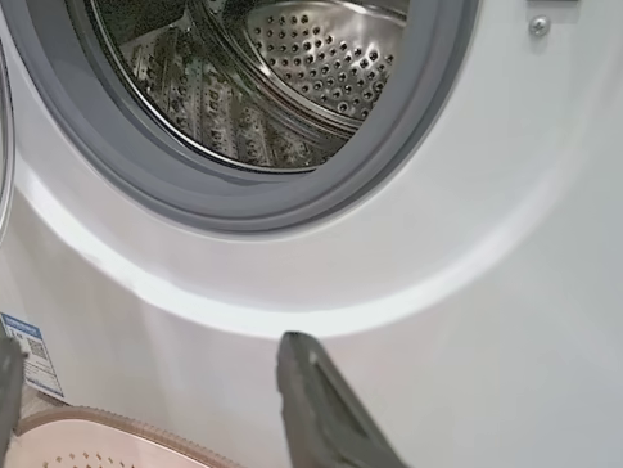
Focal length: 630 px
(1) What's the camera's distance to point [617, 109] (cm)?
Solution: 31.2
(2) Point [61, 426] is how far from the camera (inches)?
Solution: 20.8
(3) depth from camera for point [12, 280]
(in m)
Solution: 0.607
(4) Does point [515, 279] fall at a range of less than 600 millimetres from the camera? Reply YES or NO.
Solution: YES.
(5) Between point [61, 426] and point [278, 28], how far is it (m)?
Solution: 0.515
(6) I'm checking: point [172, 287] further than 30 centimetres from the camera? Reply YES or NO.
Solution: YES.
